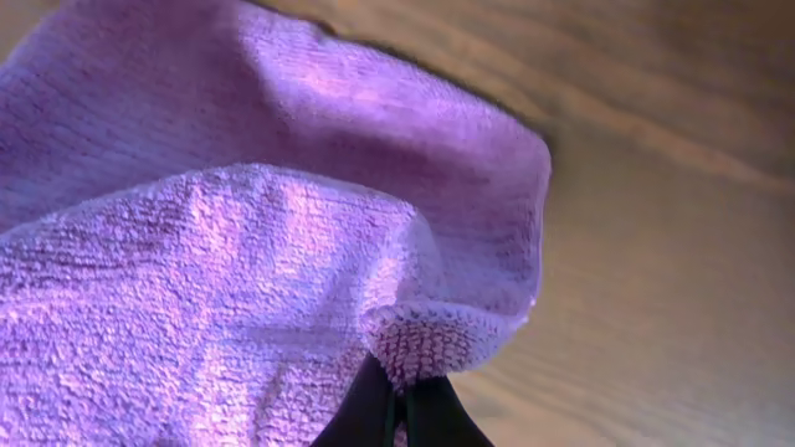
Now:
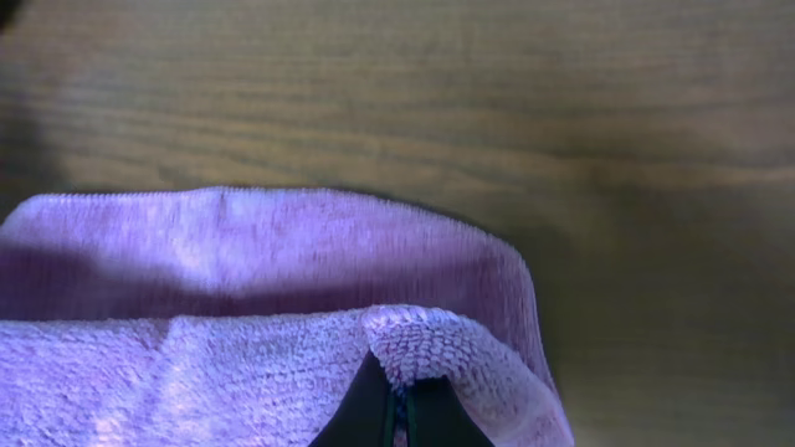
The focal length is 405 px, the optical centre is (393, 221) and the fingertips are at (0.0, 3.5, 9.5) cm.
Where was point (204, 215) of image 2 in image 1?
[298, 39]
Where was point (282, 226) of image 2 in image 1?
[365, 72]
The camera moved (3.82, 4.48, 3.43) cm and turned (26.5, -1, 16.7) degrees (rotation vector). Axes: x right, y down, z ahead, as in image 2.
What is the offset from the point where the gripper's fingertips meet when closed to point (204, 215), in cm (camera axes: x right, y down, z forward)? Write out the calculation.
In image 1: (298, 39)
Lens distortion: small
Without the rotation = (298, 39) rotated by (-26.5, 1, -16.7) degrees = (294, 266)
Shift in x = 294 - 204 = 90 px
Pixels from centre = 294 - 393 = -99 px
Depth = (focal length * move right - pixels from centre * move ahead) / shift = (405 * 3.82 - (-99) * 3.43) / 90 = (1547.1 - (-339.57)) / 90 = 1886.67 / 90 = 21.0 cm
Right of the camera = (x - centre x) * depth / focal length = (204 - 393) * 21.0 / 405 = -9.8 cm
Down from the camera = (y - centre y) * depth / focal length = (215 - 221) * 21.0 / 405 = -0.3 cm
From the fingertips = (right, down, depth) - fingertips = (-9.8, -0.3, 21.0) - (0.0, 3.5, 9.5) = (-9.8, -3.8, 11.5) cm
Between the fingers? no
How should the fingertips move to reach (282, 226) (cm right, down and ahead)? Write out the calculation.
In image 1: (365, 72)
Lens distortion: small
Without the rotation = (365, 72) rotated by (-26.5, 1, -16.7) degrees = (361, 276)
Shift in x = 361 - 282 = 79 px
Pixels from centre = 361 - 393 = -32 px
Depth = (focal length * move right - pixels from centre * move ahead) / shift = (405 * 3.82 - (-32) * 3.43) / 79 = (1547.1 - (-109.76)) / 79 = 1656.86 / 79 = 21.0 cm
Right of the camera = (x - centre x) * depth / focal length = (282 - 393) * 21.0 / 405 = -5.8 cm
Down from the camera = (y - centre y) * depth / focal length = (226 - 221) * 21.0 / 405 = 0.3 cm
From the fingertips = (right, down, depth) - fingertips = (-5.8, 0.3, 21.0) - (0.0, 3.5, 9.5) = (-5.8, -3.2, 11.5) cm
Between the fingers? no
